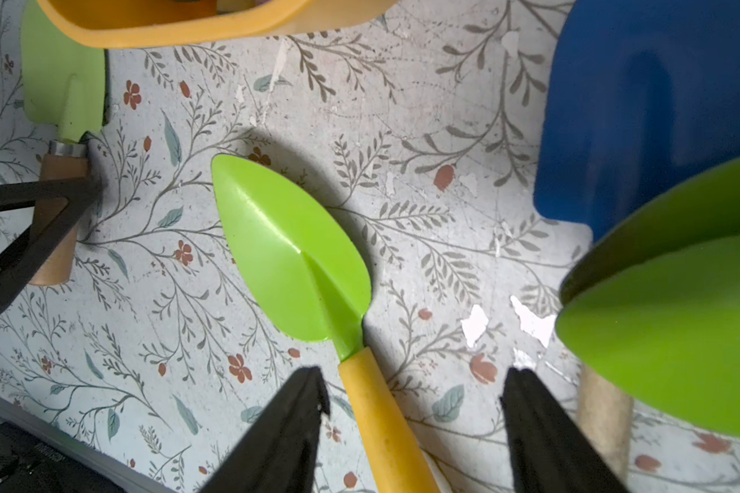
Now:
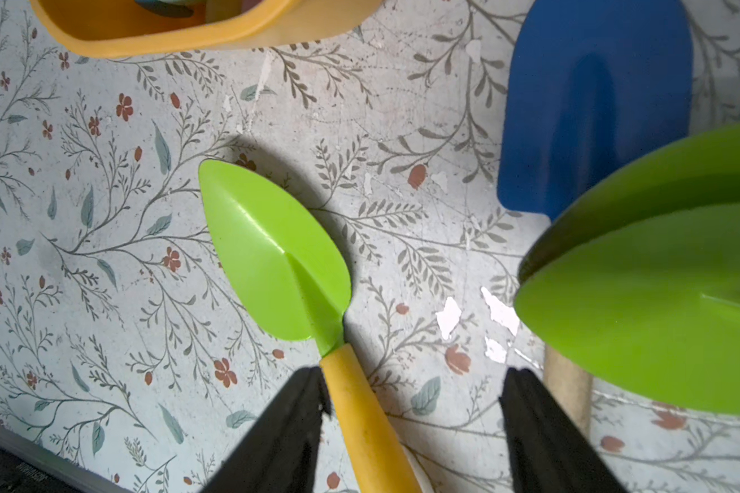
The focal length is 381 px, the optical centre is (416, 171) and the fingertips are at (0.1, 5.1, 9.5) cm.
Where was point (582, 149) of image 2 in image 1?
[632, 156]
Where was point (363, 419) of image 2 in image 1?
[382, 422]
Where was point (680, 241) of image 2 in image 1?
out of view
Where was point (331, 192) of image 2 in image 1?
[351, 191]
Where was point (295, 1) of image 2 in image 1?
out of view
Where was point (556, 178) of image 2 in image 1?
[602, 186]
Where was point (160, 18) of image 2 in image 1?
[168, 3]
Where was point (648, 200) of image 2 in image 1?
[711, 217]
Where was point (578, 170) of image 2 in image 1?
[626, 178]
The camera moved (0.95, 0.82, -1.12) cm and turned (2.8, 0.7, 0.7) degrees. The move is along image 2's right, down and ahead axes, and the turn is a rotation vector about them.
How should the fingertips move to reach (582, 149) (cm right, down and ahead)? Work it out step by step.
Match in image 1: (632, 156)
Lens distortion: small
With the camera's turn undone = (632, 156) rotated by (-2.8, -0.7, -0.7) degrees = (626, 172)
Parallax in x = 626 − 582 = 44 px
Pixels from centre = 626 − 416 = 210 px
Depth = (focal length × move right − pixels from centre × move ahead) ÷ parallax = (381 × 0.95 − 210 × (-1.12)) ÷ 44 = (361.95 − (-235.2)) ÷ 44 = 597.15 ÷ 44 = 13.6 cm
Right of the camera = (x − centre x) × depth ÷ focal length = (582 − 416) × 13.6 ÷ 381 = 5.9 cm
Down from the camera = (y − centre y) × depth ÷ focal length = (149 − 171) × 13.6 ÷ 381 = -0.8 cm
From the fingertips = (right, down, depth) − fingertips = (5.9, -0.8, 13.6) − (0.1, 5.1, 9.5) = (5.8, -5.9, 4.1) cm
Is that point where the fingertips would close? no
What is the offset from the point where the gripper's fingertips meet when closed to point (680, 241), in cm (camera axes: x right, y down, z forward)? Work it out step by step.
Match in image 1: out of view, so can't triangulate
Depth ≈ 11.3 cm
Right of the camera ≈ 7.9 cm
Down from the camera ≈ 1.9 cm
From the fingertips = (right, down, depth) − fingertips = (7.9, 1.9, 11.3) − (0.1, 5.1, 9.5) = (7.8, -3.2, 1.8) cm
Is that point where the fingertips would close? no
